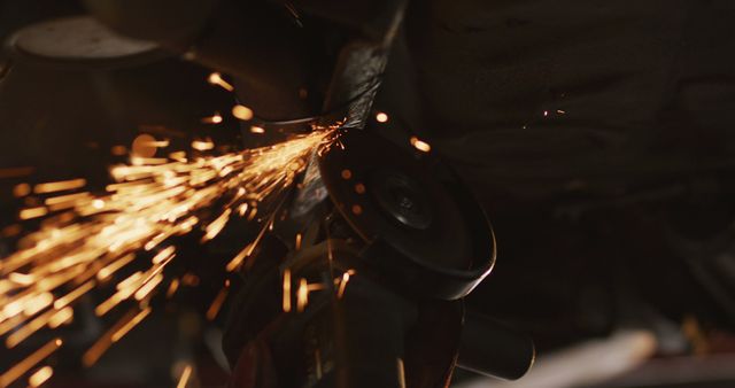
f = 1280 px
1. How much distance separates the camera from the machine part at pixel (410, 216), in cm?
Its depth is about 81.7 centimeters.
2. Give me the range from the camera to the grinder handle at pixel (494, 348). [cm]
The grinder handle at pixel (494, 348) sits about 90.0 centimeters away.
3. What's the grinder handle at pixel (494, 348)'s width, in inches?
Maybe 1.5 inches.
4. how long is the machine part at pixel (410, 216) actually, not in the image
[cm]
Roughly 12.5 centimeters at its longest.
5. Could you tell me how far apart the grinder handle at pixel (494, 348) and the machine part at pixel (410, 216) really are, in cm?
Roughly 14.0 centimeters.
